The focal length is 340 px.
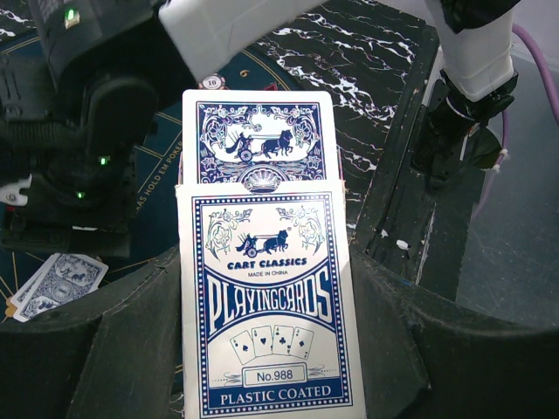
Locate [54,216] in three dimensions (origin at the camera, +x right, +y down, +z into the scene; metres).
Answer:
(-0.179, 0.004, 0.277)

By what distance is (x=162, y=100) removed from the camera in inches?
7.69

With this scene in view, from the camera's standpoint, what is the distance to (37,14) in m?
0.169

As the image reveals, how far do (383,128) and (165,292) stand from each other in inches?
20.43

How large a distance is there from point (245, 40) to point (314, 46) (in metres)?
0.469

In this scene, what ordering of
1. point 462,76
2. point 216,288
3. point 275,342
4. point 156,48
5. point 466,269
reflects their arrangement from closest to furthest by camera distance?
point 216,288, point 275,342, point 156,48, point 462,76, point 466,269

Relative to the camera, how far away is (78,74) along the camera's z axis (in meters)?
0.161

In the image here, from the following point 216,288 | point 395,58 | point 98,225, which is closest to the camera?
point 216,288

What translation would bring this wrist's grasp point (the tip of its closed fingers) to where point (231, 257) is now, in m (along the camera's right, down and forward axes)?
(-0.014, -0.001, -0.022)

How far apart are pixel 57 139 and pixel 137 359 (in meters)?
0.206

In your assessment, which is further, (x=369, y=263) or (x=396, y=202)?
(x=396, y=202)

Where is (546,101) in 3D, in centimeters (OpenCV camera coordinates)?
(50.3, -20.4, 62.2)

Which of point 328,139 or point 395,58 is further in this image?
point 395,58

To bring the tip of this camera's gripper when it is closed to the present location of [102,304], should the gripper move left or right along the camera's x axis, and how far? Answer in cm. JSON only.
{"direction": "left", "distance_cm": 3.8}

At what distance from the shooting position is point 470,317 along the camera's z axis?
3.04 inches

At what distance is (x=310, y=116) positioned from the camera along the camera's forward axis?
5.76 inches

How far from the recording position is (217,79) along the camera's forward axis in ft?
1.720

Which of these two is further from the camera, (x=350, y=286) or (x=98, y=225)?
(x=98, y=225)

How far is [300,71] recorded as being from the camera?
0.577 metres

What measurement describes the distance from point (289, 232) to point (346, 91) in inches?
19.77

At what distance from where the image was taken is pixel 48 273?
1.237ft

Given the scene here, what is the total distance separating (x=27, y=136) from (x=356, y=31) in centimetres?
61.1

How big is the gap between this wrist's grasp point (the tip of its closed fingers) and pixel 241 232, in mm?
24

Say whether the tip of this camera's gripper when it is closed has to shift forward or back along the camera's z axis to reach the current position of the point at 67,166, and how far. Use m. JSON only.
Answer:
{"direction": "forward", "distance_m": 0.080}

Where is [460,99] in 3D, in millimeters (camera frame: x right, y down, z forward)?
(256, -154, 462)

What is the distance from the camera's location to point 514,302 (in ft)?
1.501

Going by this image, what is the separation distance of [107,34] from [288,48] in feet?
1.639
